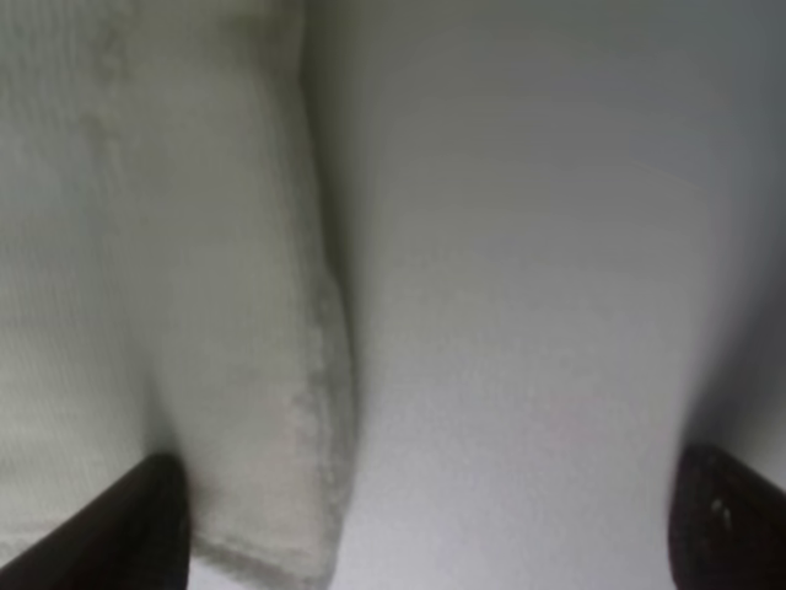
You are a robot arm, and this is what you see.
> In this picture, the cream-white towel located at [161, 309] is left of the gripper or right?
left
